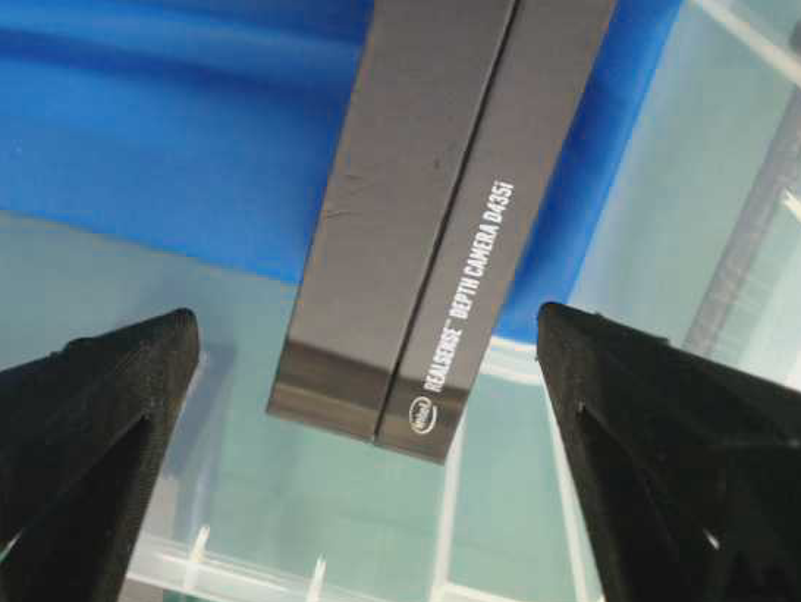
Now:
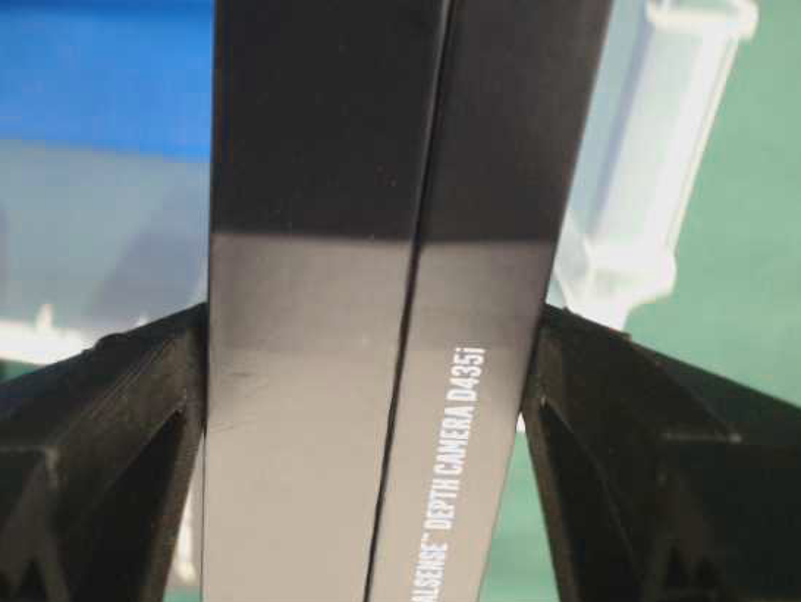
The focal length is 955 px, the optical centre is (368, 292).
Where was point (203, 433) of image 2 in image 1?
moved
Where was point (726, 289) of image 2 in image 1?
hidden
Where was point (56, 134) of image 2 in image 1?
[32, 207]
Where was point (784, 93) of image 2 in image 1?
out of view
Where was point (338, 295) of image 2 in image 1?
out of view
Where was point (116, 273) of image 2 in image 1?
hidden
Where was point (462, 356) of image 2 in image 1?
moved
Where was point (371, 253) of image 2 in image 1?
out of view
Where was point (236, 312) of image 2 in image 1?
moved
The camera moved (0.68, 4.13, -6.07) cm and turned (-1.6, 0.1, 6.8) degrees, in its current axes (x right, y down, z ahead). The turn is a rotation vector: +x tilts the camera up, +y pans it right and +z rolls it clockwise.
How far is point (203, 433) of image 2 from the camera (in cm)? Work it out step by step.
Same point in image 1: it moved, so can't triangulate
Depth ~ 15.5 cm
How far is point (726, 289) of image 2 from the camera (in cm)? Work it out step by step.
Same point in image 1: hidden, so can't triangulate
Depth ~ 45.4 cm
